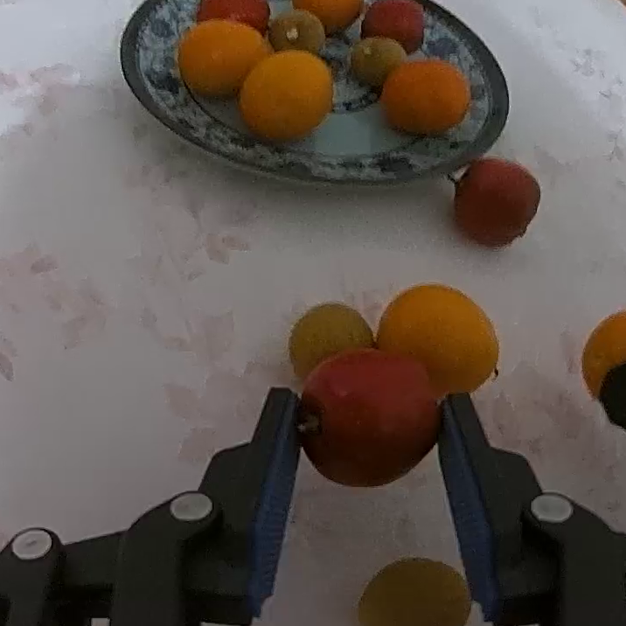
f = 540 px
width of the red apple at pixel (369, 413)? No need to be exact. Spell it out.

Thirty millimetres.

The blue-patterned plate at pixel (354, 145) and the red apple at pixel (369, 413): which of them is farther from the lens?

The blue-patterned plate.

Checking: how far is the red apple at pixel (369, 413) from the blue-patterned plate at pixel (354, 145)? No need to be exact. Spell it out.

One hundred thirty millimetres.

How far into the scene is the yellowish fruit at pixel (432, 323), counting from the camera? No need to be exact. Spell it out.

One hundred forty-three millimetres.

